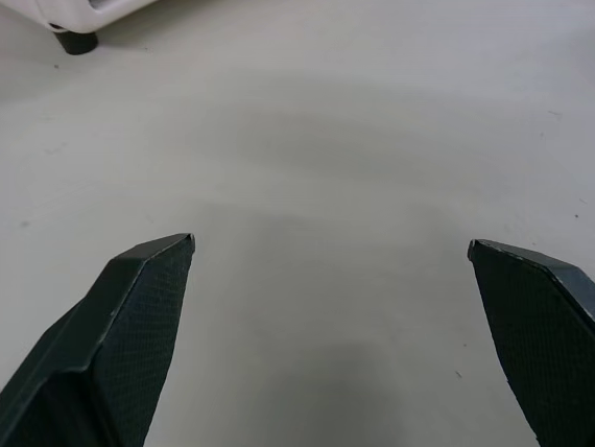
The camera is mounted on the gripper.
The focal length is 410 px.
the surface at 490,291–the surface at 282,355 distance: 5.8 cm
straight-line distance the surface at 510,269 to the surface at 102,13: 22.3 cm
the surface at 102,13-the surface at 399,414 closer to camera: the surface at 399,414
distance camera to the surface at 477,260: 9.8 cm
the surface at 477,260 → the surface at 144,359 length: 7.6 cm
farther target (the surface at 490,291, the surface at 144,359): the surface at 490,291
